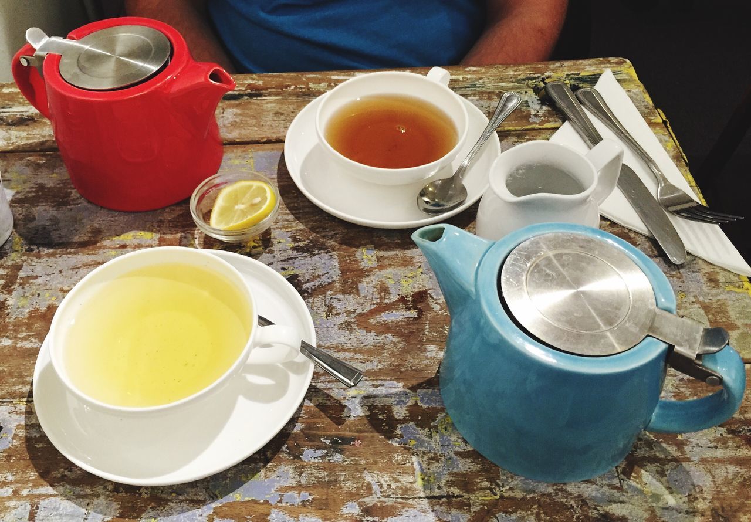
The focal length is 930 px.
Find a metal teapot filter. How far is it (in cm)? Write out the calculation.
Pixel: (598, 302)
Edge pixels: (506, 262), (713, 352)
Size in the image = √((713 - 506)² + (352 - 262)²) = 226 px
Physical size ≈ 11.1 cm
Depth = focal length · physical size / size in the image = 930 · 11.1 / 226 = 45.7 cm
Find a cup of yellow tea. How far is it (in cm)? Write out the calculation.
Pixel: (161, 332)
Edge pixels: (50, 345), (295, 332)
Size in the image = √((295 - 50)² + (345 - 332)²) = 245 px
Physical size ≈ 13.8 cm
Depth = focal length · physical size / size in the image = 930 · 13.8 / 245 = 52.4 cm
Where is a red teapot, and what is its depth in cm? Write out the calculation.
Pixel: (126, 109)
Edge pixels: (30, 29), (207, 176)
Size in the image = √((207 - 30)² + (176 - 29)²) = 230 px
Physical size ≈ 14.8 cm
Depth = focal length · physical size / size in the image = 930 · 14.8 / 230 = 59.8 cm
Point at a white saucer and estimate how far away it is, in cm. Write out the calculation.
Pixel: (195, 424)
Edge pixels: (69, 458), (314, 341)
Size in the image = √((314 - 69)² + (458 - 341)²) = 272 px
Physical size ≈ 15.2 cm
Depth = focal length · physical size / size in the image = 930 · 15.2 / 272 = 52.0 cm
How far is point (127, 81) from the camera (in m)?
0.577
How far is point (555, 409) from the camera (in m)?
0.455
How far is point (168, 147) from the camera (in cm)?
60.5
